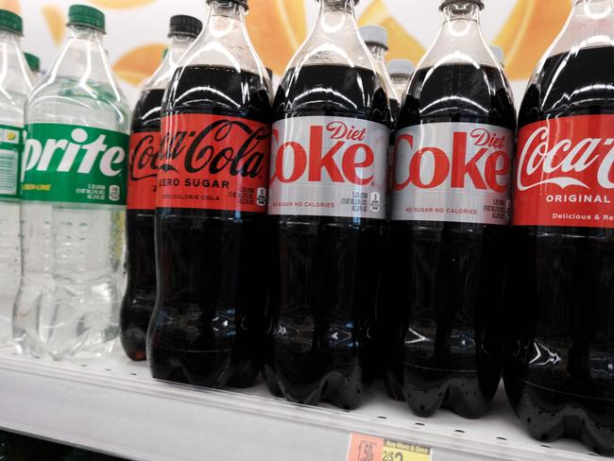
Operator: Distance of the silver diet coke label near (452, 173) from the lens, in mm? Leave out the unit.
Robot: 497
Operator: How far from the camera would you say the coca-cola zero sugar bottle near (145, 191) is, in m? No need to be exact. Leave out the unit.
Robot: 0.63
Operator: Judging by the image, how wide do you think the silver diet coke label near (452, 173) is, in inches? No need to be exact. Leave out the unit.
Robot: 3
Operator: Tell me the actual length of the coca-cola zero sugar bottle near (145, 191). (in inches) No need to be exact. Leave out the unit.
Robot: 12
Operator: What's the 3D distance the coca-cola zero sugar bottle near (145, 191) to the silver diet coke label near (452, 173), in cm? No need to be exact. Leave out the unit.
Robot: 28
